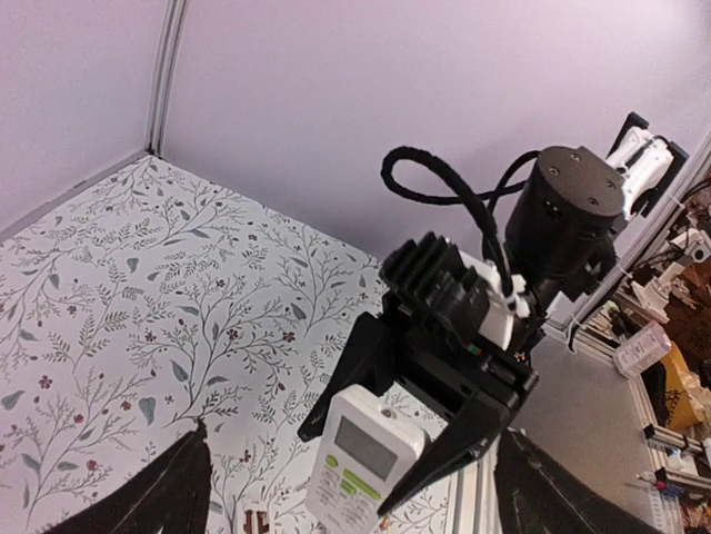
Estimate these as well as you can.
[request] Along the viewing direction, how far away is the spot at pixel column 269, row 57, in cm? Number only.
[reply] 61.7
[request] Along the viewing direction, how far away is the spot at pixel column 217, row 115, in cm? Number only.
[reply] 69.8
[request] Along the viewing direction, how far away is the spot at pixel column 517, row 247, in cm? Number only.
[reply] 21.3
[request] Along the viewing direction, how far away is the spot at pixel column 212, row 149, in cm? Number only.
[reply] 74.0
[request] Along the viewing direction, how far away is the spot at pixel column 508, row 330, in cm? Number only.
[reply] 19.5
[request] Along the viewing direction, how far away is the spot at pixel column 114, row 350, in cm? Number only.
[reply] 37.4
